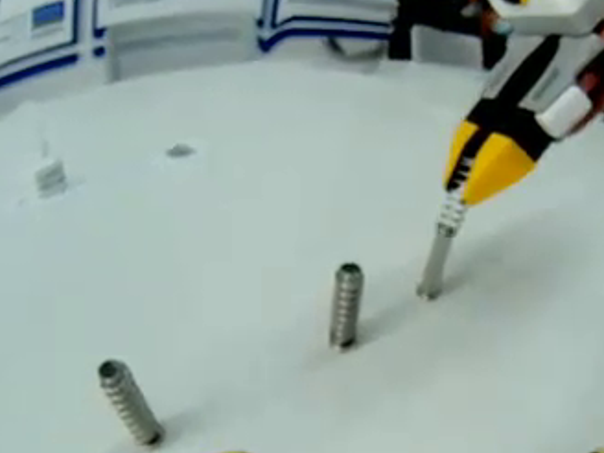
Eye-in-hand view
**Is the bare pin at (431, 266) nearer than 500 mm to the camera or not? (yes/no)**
Yes.

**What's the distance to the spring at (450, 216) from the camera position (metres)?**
0.231 m.

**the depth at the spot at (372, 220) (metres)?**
0.352 m.

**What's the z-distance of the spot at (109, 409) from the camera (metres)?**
0.186 m.

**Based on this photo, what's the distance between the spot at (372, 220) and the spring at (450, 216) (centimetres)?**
12.4 cm.

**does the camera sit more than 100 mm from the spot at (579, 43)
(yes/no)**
Yes.

